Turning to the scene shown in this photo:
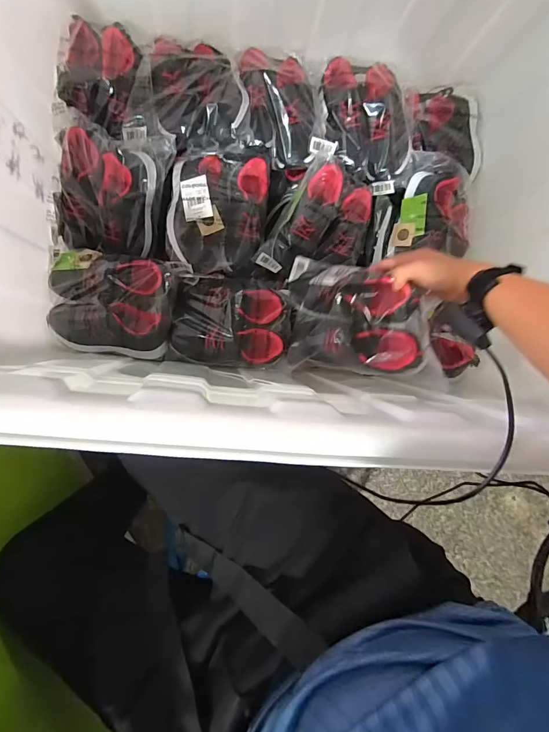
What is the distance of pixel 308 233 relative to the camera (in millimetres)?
687

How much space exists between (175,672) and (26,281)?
0.583 meters

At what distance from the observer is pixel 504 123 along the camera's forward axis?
2.272 ft

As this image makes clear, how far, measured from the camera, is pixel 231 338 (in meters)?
0.639

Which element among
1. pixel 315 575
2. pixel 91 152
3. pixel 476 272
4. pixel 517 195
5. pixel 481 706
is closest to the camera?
pixel 481 706

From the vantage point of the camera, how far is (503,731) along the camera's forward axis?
222 mm

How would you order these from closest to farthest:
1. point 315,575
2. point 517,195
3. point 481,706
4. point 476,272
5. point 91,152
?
1. point 481,706
2. point 315,575
3. point 476,272
4. point 91,152
5. point 517,195

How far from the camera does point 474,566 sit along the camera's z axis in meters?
1.167

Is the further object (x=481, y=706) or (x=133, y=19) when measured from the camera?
(x=133, y=19)

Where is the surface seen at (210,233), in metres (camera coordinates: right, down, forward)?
(-0.120, -0.244, 0.653)

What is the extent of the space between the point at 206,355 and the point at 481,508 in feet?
3.217

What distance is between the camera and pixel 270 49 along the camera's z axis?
26.60 inches

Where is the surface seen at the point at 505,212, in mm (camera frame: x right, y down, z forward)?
(431, -292, 718)

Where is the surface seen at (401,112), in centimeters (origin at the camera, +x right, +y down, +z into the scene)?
(23.6, -48.3, 70.0)

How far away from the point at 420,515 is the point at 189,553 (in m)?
0.859

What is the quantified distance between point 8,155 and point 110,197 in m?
0.150

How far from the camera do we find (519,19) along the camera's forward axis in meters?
0.605

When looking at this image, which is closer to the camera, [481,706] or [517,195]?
[481,706]

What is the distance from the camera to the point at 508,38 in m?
0.633

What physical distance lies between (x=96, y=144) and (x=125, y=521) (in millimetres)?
676

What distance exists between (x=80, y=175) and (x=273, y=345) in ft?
1.488

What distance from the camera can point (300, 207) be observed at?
0.683 m

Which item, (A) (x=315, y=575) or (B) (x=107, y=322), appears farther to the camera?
(B) (x=107, y=322)
